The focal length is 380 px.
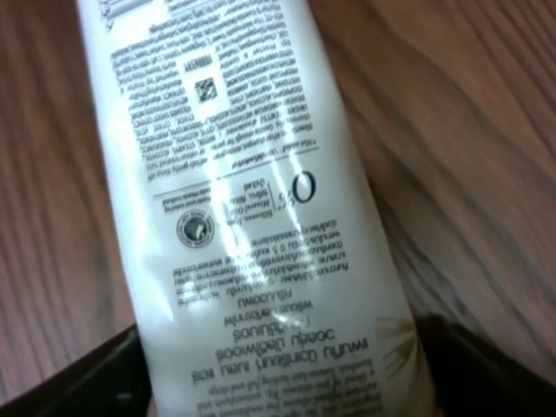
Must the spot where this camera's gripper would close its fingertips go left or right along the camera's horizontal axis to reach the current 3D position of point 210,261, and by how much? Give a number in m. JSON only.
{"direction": "left", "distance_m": 0.019}

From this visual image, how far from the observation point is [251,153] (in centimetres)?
8.0

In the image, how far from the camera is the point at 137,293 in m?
0.082

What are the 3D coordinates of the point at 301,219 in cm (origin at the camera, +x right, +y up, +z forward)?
(0.5, -0.2, 7.7)

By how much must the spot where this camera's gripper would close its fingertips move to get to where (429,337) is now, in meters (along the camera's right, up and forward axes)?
(0.034, 0.001, 0.001)

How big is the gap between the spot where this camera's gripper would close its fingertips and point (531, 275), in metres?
0.064

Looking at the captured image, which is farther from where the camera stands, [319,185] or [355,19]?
[355,19]

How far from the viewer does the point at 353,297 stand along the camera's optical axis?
0.075m

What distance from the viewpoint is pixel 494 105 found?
0.338ft

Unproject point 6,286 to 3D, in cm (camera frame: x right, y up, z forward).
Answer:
(-8.2, -2.4, 11.8)

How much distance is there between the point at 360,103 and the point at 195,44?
4.9 centimetres

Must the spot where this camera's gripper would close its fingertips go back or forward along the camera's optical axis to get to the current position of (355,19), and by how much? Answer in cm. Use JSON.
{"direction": "forward", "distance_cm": 1.9}

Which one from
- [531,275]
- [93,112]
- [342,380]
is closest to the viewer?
[342,380]

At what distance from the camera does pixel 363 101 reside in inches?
4.30

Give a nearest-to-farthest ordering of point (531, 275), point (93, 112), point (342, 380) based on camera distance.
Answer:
point (342, 380), point (531, 275), point (93, 112)

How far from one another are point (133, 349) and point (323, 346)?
4.1cm

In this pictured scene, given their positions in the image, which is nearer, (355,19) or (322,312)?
(322,312)

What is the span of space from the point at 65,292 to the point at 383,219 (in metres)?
0.096

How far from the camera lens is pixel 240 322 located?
0.250ft

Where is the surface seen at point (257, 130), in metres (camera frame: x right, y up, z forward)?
(-0.004, 0.017, 0.080)

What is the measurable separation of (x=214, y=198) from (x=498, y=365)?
0.064m

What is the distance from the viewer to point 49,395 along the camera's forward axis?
0.204 ft

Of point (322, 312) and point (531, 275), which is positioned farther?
point (531, 275)

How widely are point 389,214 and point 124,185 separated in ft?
0.223

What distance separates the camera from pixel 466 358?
0.079 metres

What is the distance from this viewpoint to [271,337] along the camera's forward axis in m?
0.075

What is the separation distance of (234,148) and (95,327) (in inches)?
2.80
